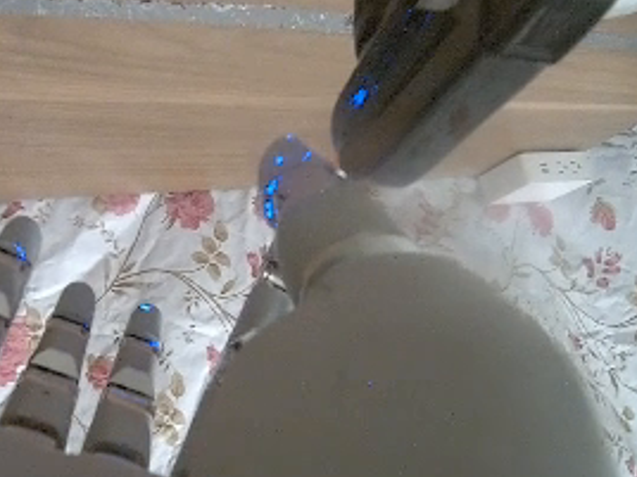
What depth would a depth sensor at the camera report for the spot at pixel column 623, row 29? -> Maybe 62 cm.
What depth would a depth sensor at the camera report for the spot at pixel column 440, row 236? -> Maybe 81 cm.
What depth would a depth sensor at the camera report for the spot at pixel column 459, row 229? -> Maybe 84 cm.
